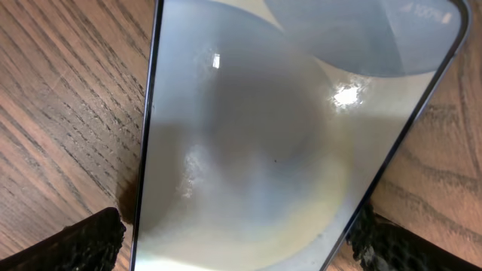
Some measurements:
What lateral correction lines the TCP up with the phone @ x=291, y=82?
right 1.6cm
